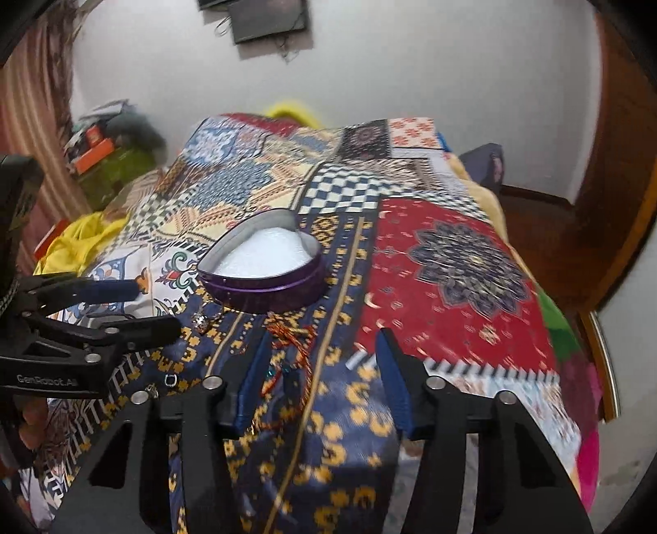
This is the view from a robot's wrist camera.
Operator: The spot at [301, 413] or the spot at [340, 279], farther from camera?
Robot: The spot at [340, 279].
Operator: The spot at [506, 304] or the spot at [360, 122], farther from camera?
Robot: The spot at [360, 122].
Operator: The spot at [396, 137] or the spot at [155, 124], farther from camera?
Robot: The spot at [155, 124].
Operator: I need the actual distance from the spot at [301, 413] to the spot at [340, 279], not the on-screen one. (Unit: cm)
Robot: 10.7 centimetres.
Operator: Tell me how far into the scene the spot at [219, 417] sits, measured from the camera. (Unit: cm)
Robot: 6.2 centimetres.
